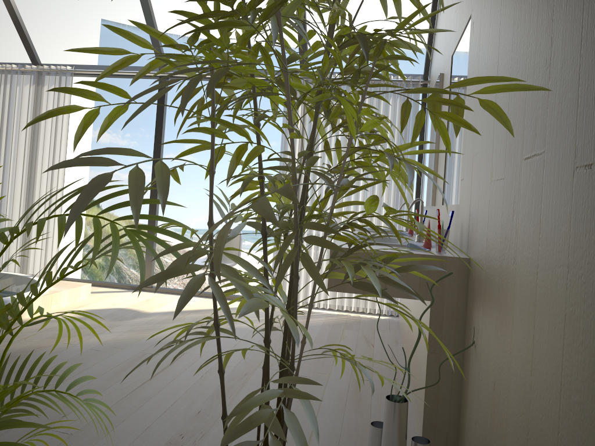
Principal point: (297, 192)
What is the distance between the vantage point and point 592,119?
2.88ft

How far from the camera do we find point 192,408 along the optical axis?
2.27 metres

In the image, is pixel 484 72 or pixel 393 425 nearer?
pixel 393 425

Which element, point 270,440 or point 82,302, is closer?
point 270,440

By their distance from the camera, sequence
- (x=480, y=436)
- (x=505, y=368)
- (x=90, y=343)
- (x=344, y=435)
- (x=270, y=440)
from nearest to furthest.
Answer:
(x=270, y=440), (x=505, y=368), (x=480, y=436), (x=344, y=435), (x=90, y=343)

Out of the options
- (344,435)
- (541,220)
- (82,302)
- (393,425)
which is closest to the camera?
(541,220)

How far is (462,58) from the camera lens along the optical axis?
2.53 m

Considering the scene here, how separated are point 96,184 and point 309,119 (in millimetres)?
4018

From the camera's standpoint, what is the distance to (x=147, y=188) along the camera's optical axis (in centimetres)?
104

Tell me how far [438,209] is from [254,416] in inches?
58.8

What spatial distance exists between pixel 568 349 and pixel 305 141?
3.78 meters

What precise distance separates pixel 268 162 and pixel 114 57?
5.15 meters

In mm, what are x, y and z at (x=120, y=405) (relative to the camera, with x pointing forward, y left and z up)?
(2251, 774, -932)

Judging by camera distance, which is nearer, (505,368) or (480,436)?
(505,368)

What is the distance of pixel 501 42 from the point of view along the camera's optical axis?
5.42 ft

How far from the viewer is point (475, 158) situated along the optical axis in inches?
77.7

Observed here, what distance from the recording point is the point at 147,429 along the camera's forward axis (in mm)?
2036

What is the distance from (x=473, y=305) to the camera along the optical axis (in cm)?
181

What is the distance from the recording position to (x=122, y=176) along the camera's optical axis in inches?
561

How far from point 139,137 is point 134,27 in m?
3.05

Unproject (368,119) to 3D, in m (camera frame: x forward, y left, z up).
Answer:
(1.24, -0.17, 0.18)

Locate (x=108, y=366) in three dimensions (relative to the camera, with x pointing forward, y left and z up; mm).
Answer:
(2728, 1003, -927)

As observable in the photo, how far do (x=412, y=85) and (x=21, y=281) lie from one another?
12.3ft
